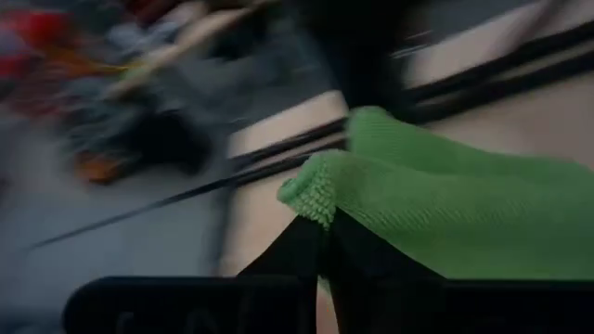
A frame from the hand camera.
Is point [147, 119] set back farther from the camera than point [192, 39]? Return a boolean.
Answer: true
Is point [165, 29] set back farther from the camera than point [258, 142]? Return a boolean.
Answer: true
Is point [267, 165] set back farther from the camera than point [32, 280]? Return a boolean.
Answer: false
distance camera point [194, 19]
In m, please.
Answer: 1.90
